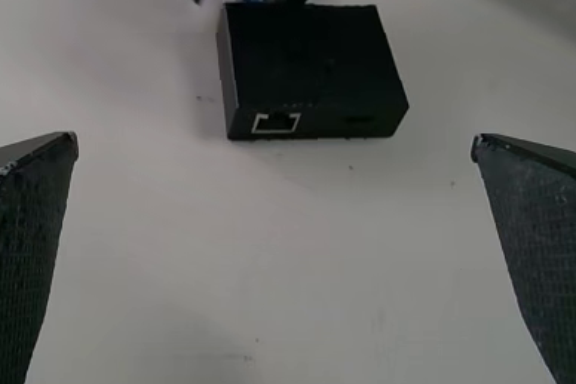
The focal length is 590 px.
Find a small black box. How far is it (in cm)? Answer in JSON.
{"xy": [306, 70], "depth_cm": 18.0}
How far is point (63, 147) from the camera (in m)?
0.10
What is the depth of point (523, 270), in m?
0.09
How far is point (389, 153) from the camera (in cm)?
18.5
